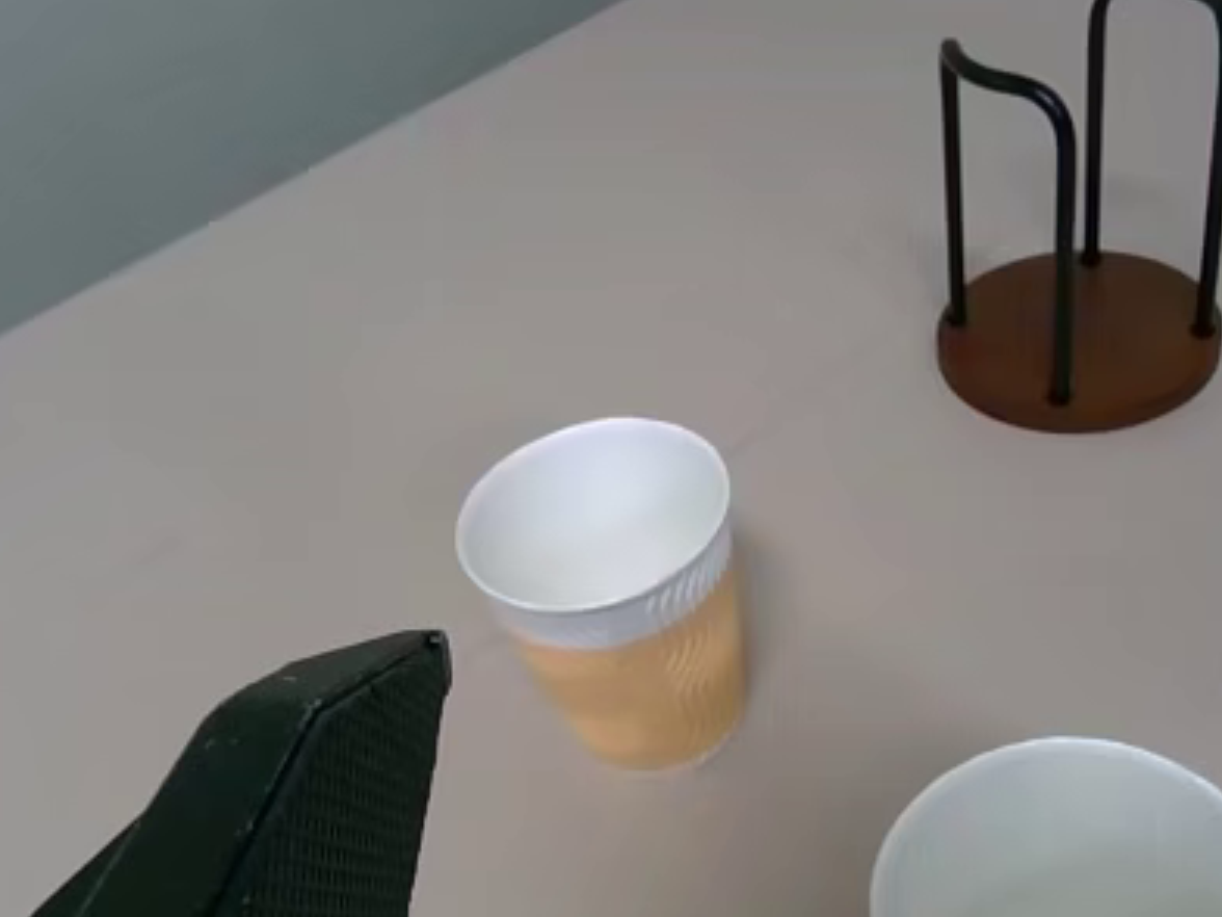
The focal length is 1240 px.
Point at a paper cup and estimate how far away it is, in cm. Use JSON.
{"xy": [593, 538], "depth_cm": 35.0}
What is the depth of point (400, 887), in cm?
9.0
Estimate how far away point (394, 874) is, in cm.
9.0
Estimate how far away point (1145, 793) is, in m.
0.237
